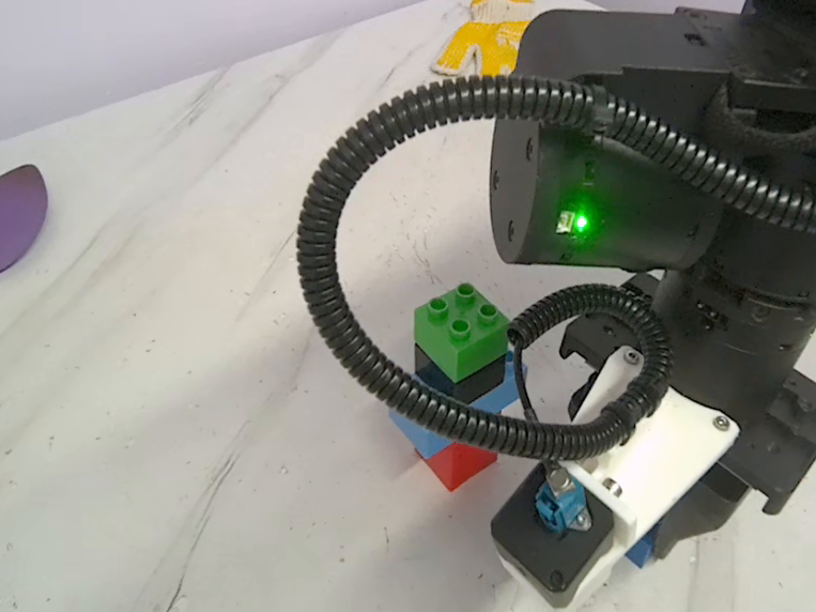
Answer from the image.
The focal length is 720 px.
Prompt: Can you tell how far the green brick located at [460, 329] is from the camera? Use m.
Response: Approx. 0.320 meters.

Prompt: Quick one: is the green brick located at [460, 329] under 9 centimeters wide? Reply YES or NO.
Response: YES.

